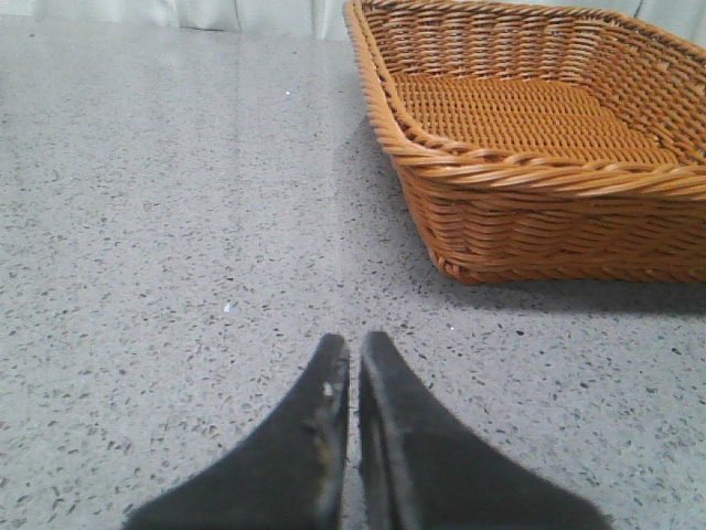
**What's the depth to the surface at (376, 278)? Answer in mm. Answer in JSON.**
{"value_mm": 234}

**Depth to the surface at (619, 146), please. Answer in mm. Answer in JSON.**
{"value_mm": 354}

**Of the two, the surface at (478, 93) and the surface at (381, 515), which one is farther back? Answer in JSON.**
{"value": "surface at (478, 93)"}

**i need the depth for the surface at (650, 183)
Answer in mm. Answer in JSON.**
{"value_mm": 177}

